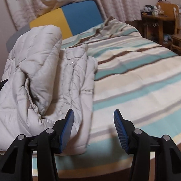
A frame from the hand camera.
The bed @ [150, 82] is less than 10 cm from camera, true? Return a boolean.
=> false
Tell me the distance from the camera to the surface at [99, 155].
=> ~14.3 cm
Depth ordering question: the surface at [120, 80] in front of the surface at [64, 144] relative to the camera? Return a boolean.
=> false
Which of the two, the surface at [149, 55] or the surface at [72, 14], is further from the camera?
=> the surface at [72, 14]
